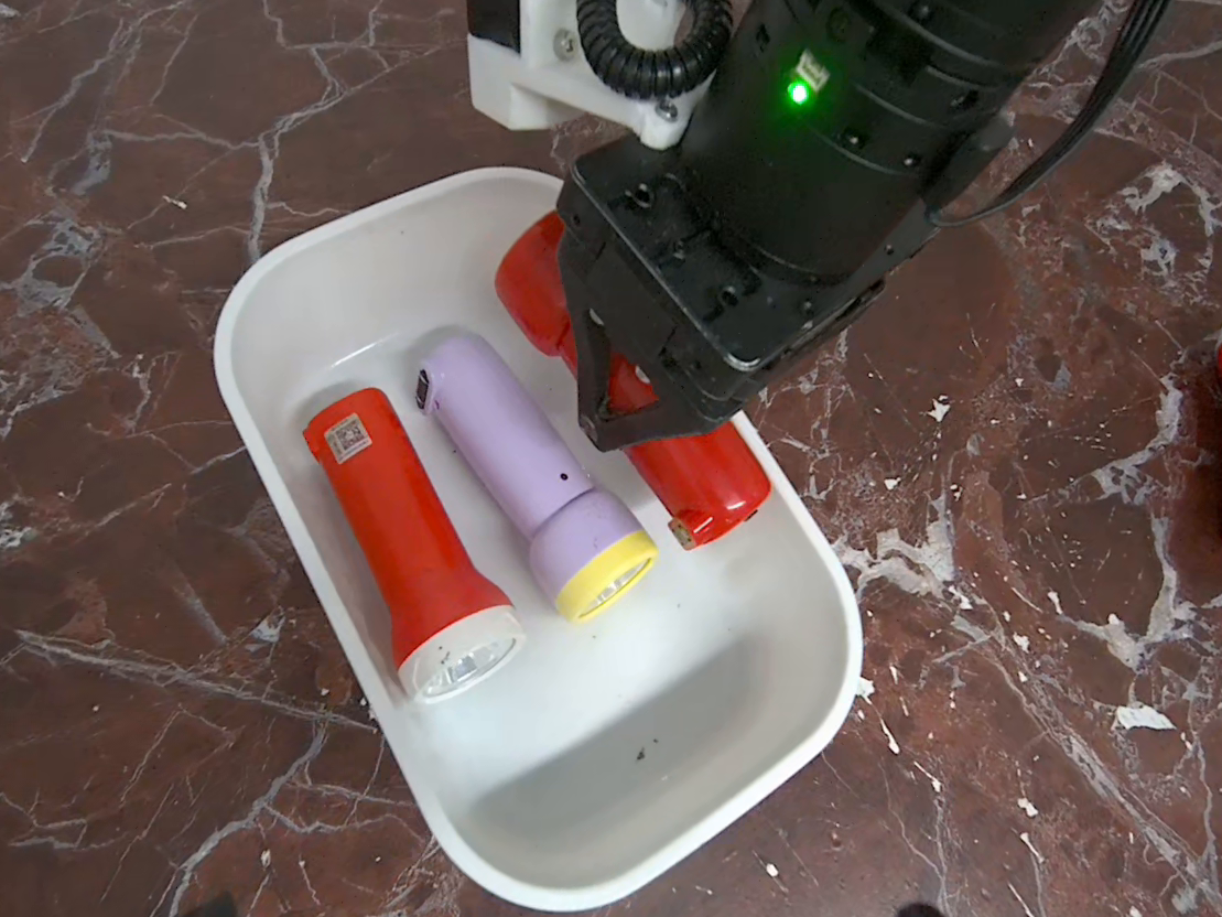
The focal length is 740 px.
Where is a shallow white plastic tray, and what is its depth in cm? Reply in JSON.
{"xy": [658, 712], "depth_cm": 30.5}
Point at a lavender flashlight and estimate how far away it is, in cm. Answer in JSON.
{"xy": [592, 551], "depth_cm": 27.7}
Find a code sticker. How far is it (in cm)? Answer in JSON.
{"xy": [349, 437], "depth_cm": 29.2}
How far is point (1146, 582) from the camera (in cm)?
35.8
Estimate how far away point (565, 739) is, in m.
0.297
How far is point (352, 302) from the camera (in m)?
0.316
